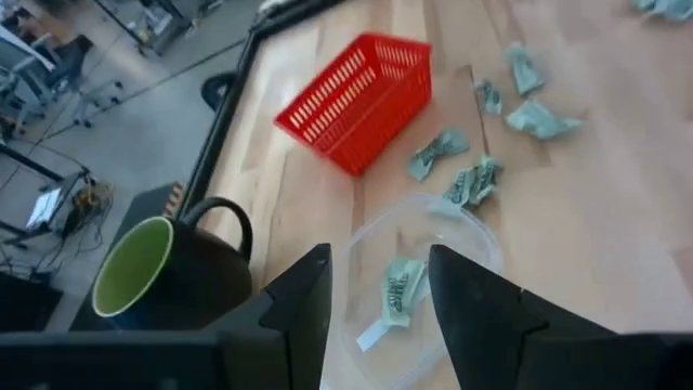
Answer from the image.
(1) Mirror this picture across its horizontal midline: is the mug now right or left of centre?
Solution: left
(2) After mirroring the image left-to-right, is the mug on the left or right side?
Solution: right
